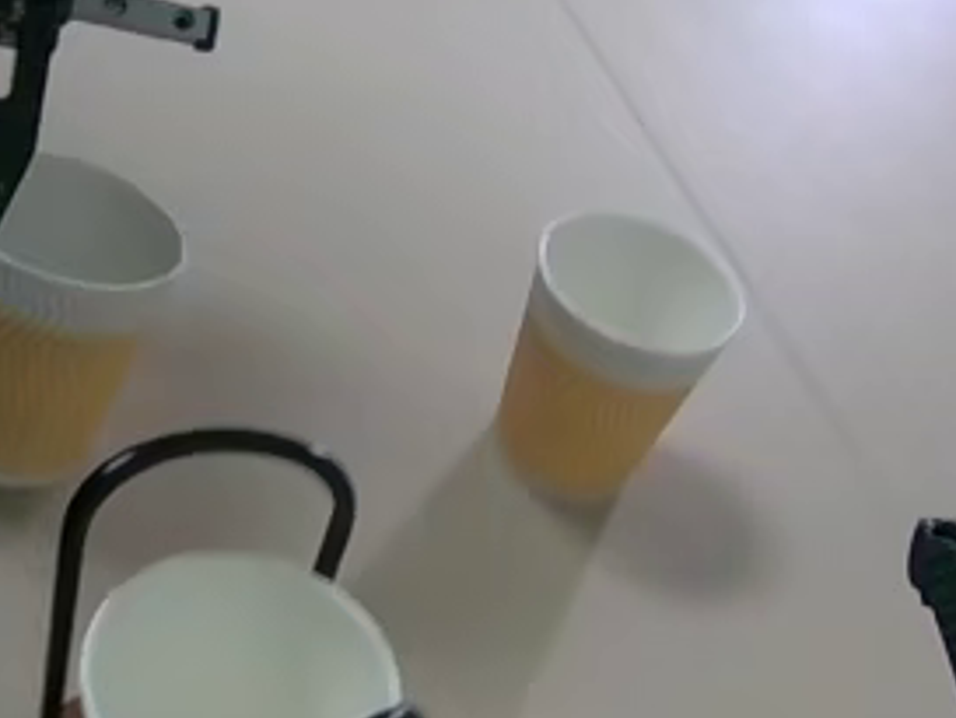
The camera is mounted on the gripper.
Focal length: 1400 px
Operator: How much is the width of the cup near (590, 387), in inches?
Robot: 2.4
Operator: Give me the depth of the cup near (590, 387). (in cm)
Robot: 45.7
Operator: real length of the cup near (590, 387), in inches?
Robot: 3.8
